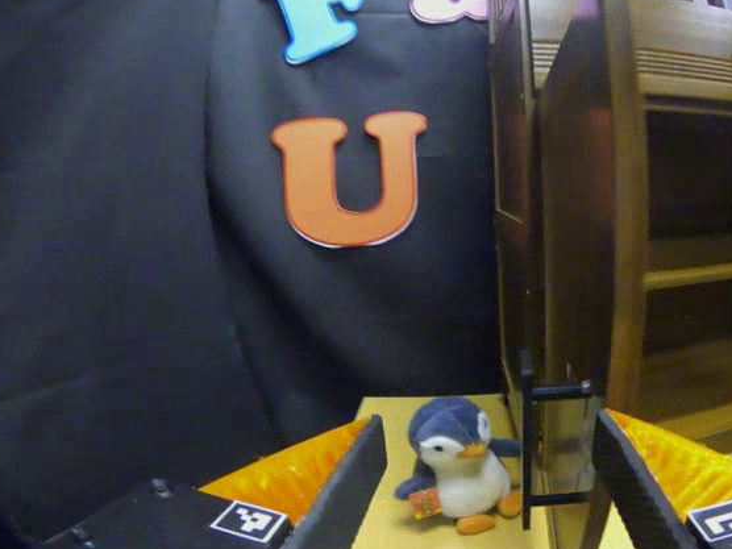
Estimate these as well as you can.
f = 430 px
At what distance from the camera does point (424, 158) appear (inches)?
31 inches
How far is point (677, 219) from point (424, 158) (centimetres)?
51 centimetres
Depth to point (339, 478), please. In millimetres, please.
107 millimetres
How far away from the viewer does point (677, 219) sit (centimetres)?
62 centimetres
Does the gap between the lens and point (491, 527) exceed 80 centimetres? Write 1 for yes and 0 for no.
0
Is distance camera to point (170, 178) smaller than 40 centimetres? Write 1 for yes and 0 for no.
0
